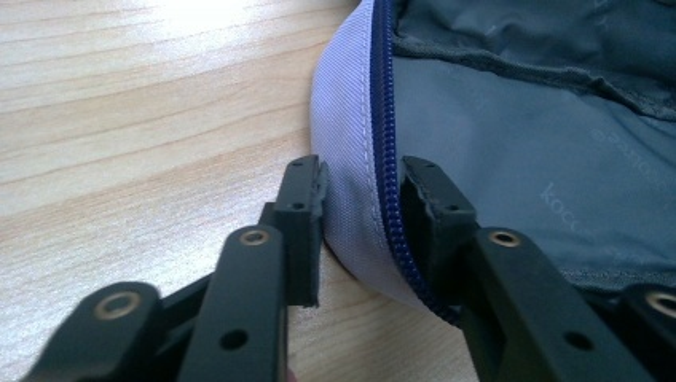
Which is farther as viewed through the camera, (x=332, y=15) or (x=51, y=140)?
(x=332, y=15)

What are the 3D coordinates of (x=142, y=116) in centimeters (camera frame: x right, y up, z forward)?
(-6.2, 2.3, 11.0)

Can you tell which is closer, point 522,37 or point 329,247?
point 329,247

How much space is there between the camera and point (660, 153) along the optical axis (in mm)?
158

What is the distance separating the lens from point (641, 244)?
0.124m

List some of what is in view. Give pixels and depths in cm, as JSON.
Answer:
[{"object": "pouch", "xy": [509, 136], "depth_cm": 13.8}]

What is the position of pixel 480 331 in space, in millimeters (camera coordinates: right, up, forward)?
(28, -28, 67)

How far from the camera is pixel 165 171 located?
4.10 inches

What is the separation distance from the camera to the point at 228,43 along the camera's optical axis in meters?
0.131

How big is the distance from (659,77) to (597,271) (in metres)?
0.123

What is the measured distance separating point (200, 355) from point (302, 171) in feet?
0.170

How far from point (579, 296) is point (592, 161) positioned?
0.383 ft

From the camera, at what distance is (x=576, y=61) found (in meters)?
0.159

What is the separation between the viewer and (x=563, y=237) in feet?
0.377

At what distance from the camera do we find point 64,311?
0.084m

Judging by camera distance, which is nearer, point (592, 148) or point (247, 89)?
point (247, 89)

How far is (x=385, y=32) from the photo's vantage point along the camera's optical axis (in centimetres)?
8.6

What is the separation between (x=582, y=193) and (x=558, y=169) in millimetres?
13
